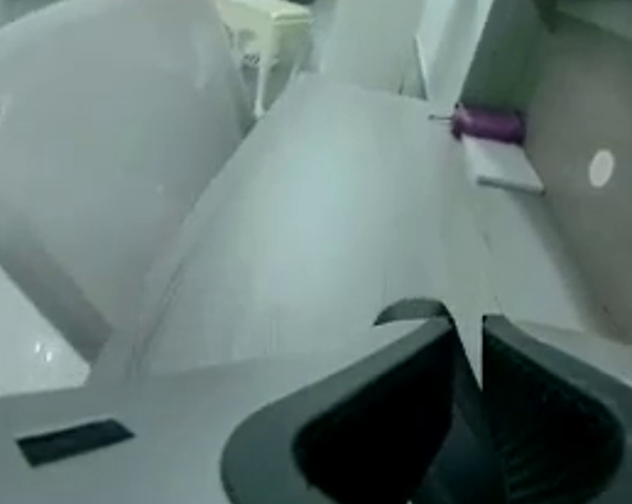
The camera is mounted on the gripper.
* **depth at the spot at pixel (221,304) (inches):** 13.0
* **the spot at pixel (385,165) distance to camera (inches):** 20.4
* **distance the spot at pixel (385,165) to the spot at pixel (221,304) (inches):** 11.9
* **camera depth of the spot at pixel (356,216) (inches):** 16.9
